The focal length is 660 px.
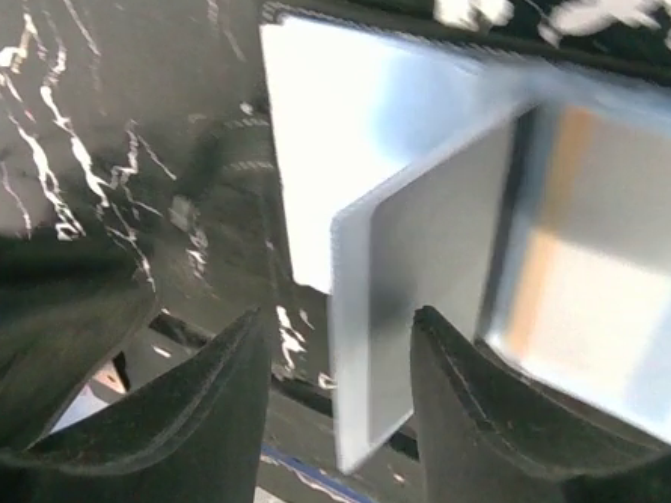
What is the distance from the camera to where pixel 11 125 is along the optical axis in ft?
0.95

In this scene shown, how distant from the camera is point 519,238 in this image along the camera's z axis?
16.4cm

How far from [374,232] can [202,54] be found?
0.10m

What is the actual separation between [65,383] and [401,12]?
0.12m

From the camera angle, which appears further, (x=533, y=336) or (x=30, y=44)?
(x=30, y=44)

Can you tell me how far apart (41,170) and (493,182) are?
23.0 centimetres

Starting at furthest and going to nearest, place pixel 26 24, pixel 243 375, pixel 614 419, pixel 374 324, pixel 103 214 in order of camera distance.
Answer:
pixel 103 214 → pixel 26 24 → pixel 614 419 → pixel 374 324 → pixel 243 375

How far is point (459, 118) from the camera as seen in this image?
156 millimetres

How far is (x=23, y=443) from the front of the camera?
0.524 ft

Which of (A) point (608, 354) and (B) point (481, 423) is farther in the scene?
(A) point (608, 354)

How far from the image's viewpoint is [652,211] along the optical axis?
138 millimetres

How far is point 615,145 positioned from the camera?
0.437ft

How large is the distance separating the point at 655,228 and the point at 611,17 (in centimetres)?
4.6

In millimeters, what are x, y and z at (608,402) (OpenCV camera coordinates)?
(76, 42, 182)

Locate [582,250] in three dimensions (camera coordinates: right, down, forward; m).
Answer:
(0.059, 0.000, 0.154)

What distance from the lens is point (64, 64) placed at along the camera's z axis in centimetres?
23.7

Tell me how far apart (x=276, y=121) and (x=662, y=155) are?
104 mm

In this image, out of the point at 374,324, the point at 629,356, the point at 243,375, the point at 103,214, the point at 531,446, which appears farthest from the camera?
the point at 103,214

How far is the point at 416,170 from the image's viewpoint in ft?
0.42

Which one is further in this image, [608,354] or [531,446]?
[608,354]

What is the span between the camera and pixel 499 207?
0.519 ft

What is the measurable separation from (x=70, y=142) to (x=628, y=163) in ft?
0.72

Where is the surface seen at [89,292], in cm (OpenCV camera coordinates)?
(-6.0, 1.0, 16.0)
